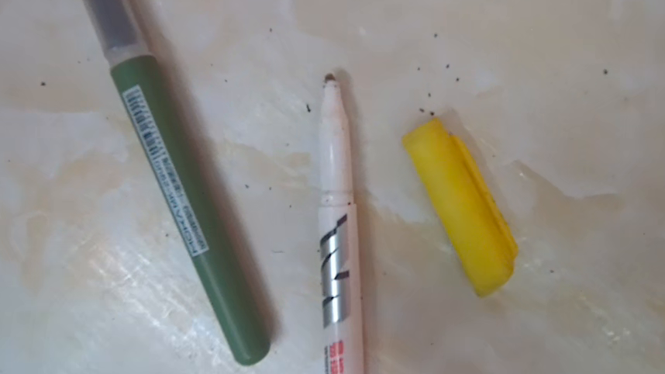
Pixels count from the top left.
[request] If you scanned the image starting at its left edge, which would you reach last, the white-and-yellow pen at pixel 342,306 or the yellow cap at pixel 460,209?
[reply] The yellow cap.
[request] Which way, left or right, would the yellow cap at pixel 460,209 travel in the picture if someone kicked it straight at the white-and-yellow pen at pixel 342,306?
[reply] Left.
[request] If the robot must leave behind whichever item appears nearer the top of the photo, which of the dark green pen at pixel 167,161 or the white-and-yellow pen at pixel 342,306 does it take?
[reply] The white-and-yellow pen.
